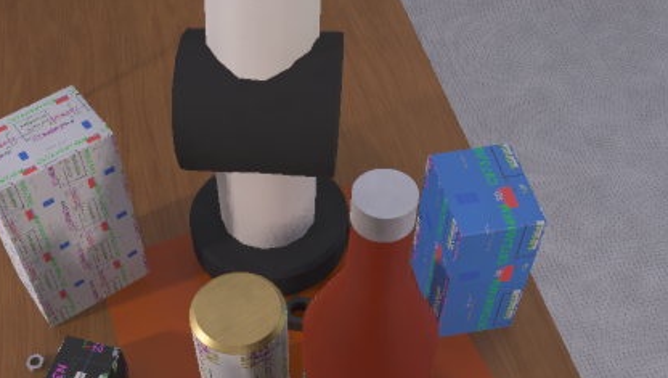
(1) From where the camera sits, does the bottle @ (373,341) lie nearer than the spot at pixel (150,155)?
a) Yes b) No
Solution: a)
(2) Let me check the distance from the box @ (476,237) to the bottle @ (373,341).
a) 0.180m b) 0.393m c) 1.879m d) 0.860m
Solution: a)
(3) what depth is the box @ (476,237) at
a) 0.591m b) 1.993m c) 3.660m d) 1.085m
Solution: a)
(4) Given the can @ (241,348) and the spot at pixel (382,217), return the one closer to the camera.
a) the spot at pixel (382,217) b) the can @ (241,348)
Solution: a)
(5) Along the viewing direction, how far away is the spot at pixel (283,330)?
a) 0.117m b) 1.204m c) 0.553m d) 0.254m
Solution: c)
(6) How far into the scene is the spot at pixel (501,13), counting from the camera?
a) 8.076m b) 4.269m c) 2.257m
Solution: c)
(7) The spot at pixel (241,224) and the spot at pixel (259,345): which is further from the camera?
a) the spot at pixel (259,345) b) the spot at pixel (241,224)
Solution: b)
(8) Depth to the spot at pixel (195,126), please.
a) 1.271m b) 0.584m c) 2.766m
Solution: b)
